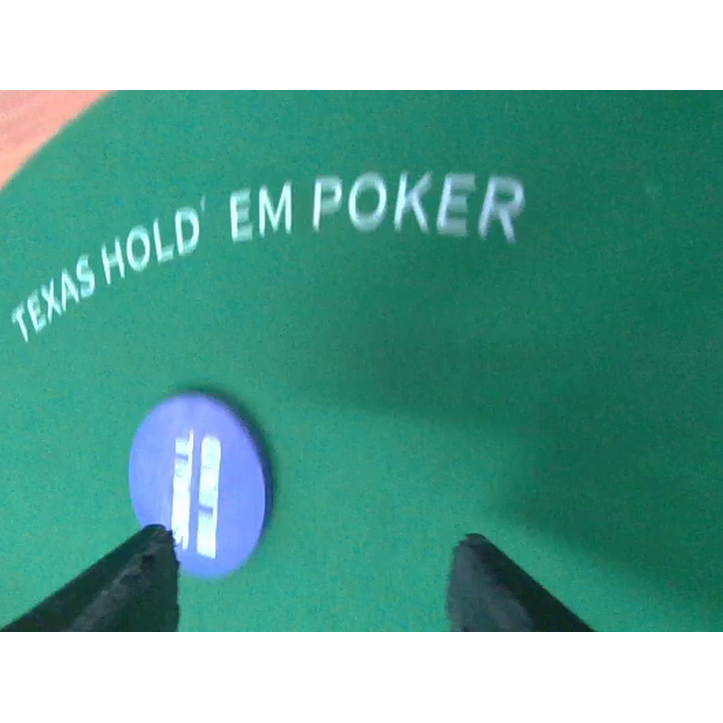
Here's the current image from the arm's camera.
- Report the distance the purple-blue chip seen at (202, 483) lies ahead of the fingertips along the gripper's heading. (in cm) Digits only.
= 3.9
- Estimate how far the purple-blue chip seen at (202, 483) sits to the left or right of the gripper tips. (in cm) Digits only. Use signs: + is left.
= +3.0
